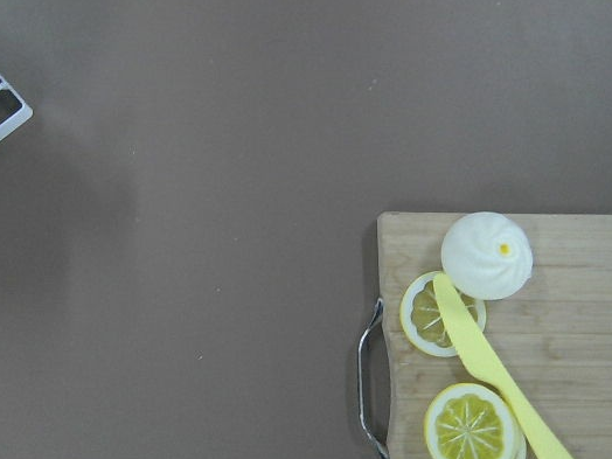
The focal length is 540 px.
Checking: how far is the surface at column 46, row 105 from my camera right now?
403 millimetres

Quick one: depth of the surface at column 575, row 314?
384 millimetres

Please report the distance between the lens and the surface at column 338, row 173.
407 millimetres

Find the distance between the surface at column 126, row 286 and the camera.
380 millimetres

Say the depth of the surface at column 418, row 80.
427 millimetres

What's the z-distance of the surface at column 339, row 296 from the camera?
389 millimetres

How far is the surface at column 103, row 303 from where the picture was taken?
377 millimetres

